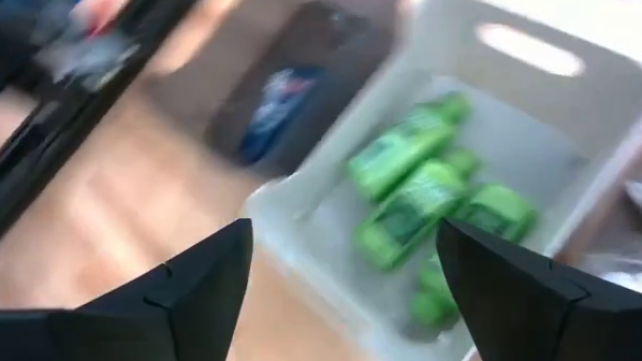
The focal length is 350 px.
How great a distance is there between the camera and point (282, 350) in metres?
0.26

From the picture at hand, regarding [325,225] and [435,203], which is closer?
[435,203]

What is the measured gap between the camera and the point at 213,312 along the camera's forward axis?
7.5cm

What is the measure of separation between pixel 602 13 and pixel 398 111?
16.9 cm

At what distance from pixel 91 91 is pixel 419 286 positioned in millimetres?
378

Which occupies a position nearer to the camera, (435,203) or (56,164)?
(435,203)

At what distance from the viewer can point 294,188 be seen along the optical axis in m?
0.24

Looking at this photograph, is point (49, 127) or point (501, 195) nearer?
point (501, 195)

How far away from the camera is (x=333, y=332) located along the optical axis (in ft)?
0.82

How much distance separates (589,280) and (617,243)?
0.18 metres

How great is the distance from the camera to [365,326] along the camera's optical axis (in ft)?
0.64

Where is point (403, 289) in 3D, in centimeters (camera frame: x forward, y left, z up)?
(24.4, -5.7, -7.6)

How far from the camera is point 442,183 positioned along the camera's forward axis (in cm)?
23.3

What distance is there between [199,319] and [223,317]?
1.4cm

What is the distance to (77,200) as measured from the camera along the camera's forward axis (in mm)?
358

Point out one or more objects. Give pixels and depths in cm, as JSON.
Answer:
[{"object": "green bottles", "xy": [407, 185], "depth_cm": 23.9}, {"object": "bin", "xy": [606, 98], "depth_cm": 18.5}]

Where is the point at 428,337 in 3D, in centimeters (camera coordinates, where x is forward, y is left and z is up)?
(23.0, -7.1, -10.3)

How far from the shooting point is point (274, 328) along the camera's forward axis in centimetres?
26.1
